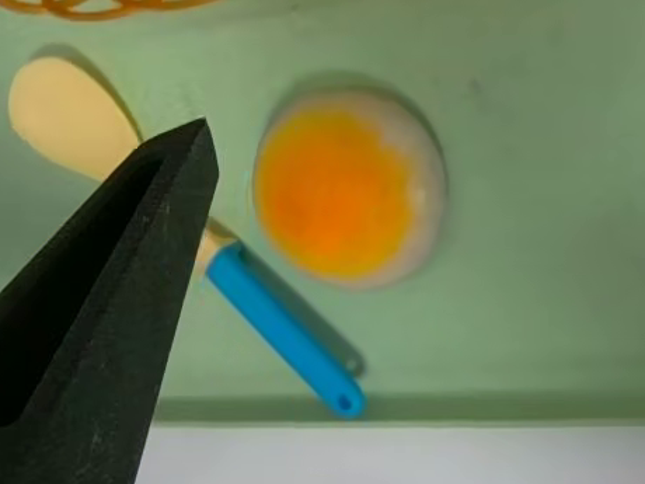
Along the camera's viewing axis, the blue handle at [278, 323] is 0.34 m out.
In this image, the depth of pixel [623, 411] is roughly 0.30 m.
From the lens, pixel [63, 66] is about 0.36 m away.
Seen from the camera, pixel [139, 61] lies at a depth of 0.35 m.
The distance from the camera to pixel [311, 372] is 0.33 m.
